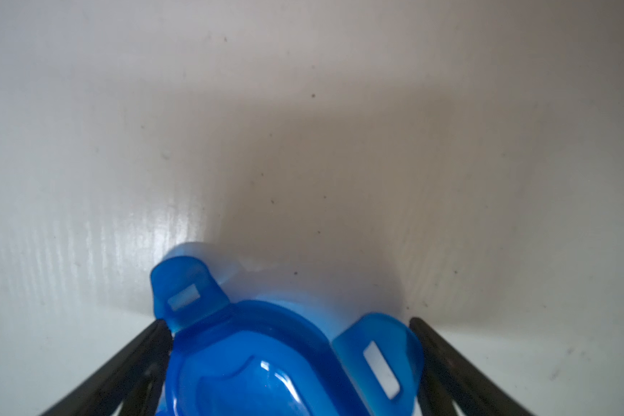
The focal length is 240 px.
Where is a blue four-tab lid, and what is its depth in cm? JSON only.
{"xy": [255, 361], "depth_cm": 8.7}
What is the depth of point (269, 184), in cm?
8.9
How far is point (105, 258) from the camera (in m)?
0.095
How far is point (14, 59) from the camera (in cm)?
7.4
